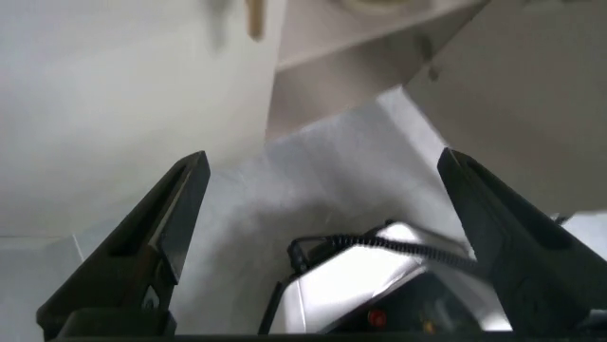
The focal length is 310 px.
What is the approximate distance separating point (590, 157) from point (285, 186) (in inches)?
21.53

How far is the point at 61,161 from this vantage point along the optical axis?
0.29 meters

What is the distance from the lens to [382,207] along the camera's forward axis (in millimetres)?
768

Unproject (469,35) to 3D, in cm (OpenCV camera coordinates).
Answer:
(26.8, -22.2, 49.0)

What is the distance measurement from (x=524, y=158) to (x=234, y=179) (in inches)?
22.56

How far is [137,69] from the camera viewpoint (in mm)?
223

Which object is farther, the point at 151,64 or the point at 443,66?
the point at 443,66

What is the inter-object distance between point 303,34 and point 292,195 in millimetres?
430

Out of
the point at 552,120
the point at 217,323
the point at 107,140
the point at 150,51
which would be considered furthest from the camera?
the point at 217,323

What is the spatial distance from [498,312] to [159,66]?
631mm

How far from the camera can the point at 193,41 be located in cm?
22.5

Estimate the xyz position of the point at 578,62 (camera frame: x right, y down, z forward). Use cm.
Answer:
(35.7, -14.5, 39.6)

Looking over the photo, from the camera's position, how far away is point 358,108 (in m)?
0.79

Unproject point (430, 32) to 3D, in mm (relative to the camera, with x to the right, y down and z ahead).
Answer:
(231, -257, 557)

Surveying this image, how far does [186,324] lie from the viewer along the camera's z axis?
64.2cm

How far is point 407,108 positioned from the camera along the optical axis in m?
0.82

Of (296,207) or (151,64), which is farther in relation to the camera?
(296,207)

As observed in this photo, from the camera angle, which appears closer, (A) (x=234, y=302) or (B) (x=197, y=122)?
(B) (x=197, y=122)

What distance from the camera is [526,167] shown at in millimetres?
543

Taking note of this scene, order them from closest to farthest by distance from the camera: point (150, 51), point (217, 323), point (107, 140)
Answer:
point (150, 51) → point (107, 140) → point (217, 323)

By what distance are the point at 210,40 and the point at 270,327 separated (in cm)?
41.0

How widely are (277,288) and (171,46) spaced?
1.306ft

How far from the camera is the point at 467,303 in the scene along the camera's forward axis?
52.6cm
